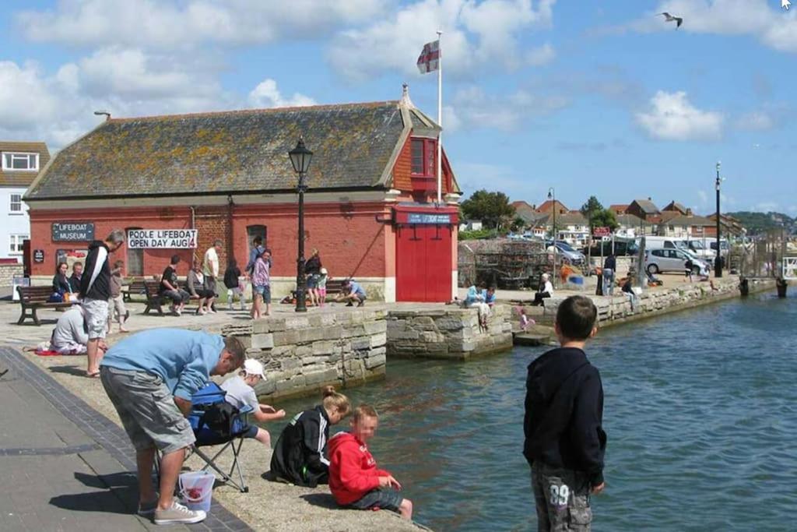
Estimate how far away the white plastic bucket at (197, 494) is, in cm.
649.6
